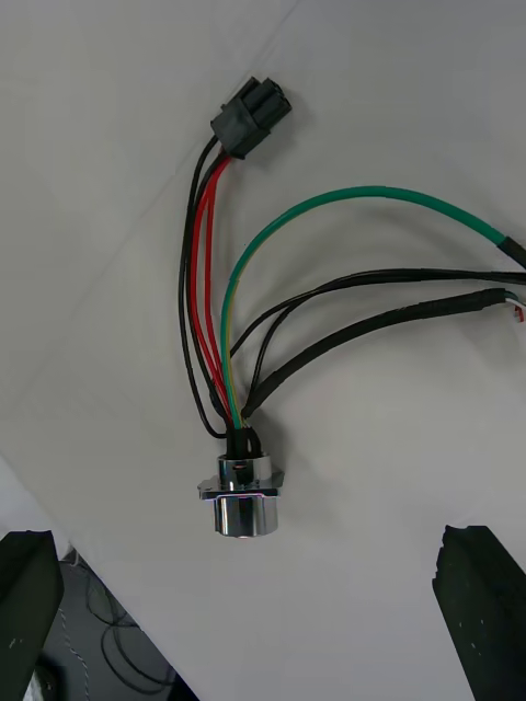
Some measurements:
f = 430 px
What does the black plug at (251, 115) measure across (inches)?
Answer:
~0.6 inches
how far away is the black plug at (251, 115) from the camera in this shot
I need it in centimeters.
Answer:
~14.0 centimeters
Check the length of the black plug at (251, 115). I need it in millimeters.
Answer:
~26 millimeters
